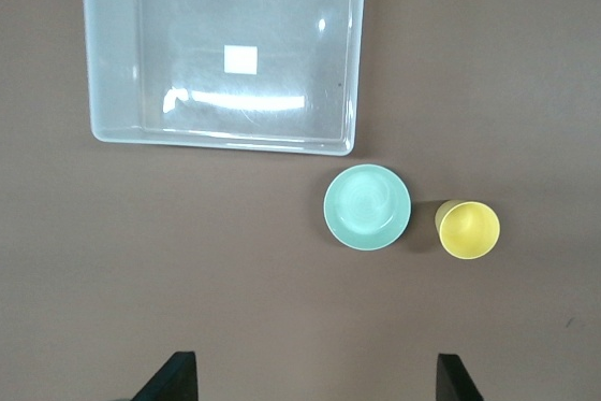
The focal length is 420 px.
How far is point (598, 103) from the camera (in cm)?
57.9
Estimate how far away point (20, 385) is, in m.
0.680
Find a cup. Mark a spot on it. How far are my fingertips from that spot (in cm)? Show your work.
Where the fingertips would meet: pixel (316, 379), depth ≈ 16.4 cm
Cup: pixel (466, 225), depth ≈ 58.6 cm
Forward = object depth - fingertip depth = 58.6 - 16.4 = 42.2 cm
Right of the fingertips ≈ 18.5 cm
Down from the fingertips ≈ -5.7 cm
Distance = √(forward² + right² + down²) = √(42.2² + 18.5² + (-5.7)²) = 46.4 cm
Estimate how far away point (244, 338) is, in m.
0.658
